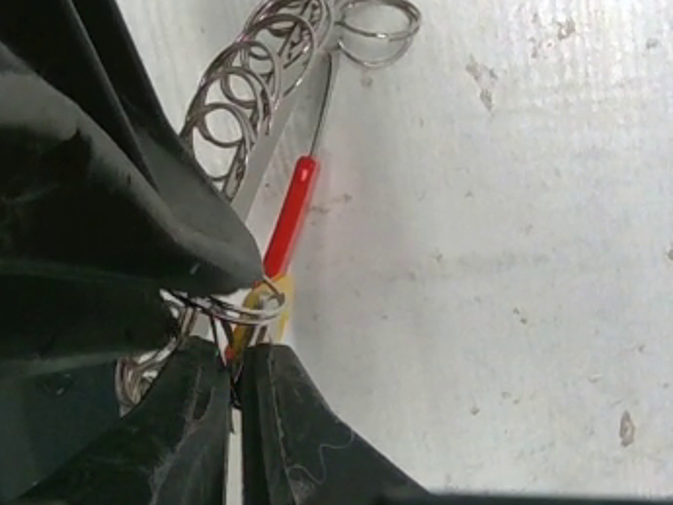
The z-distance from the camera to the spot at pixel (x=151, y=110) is 12.7 centimetres.
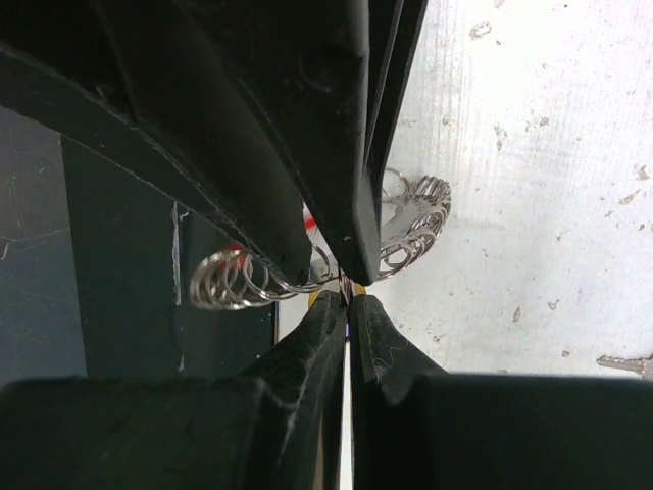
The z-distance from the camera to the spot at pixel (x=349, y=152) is 7.4 centimetres.
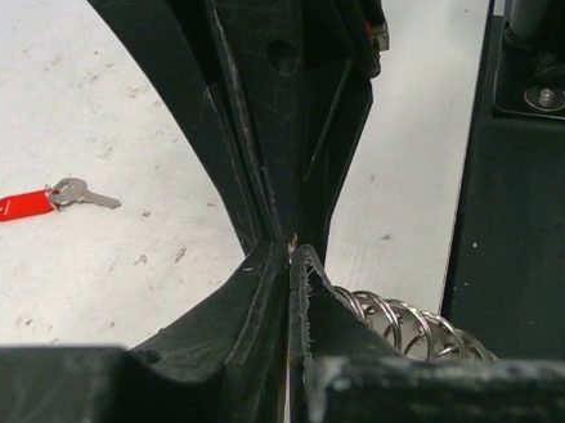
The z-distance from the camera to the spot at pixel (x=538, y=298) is 29.5 centimetres.
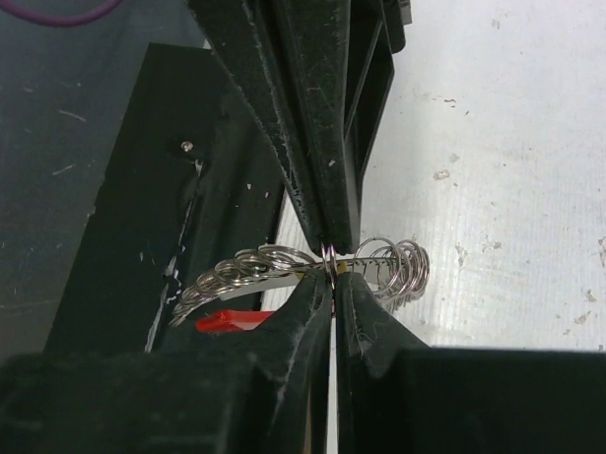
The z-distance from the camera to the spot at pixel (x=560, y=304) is 26.7 centimetres.
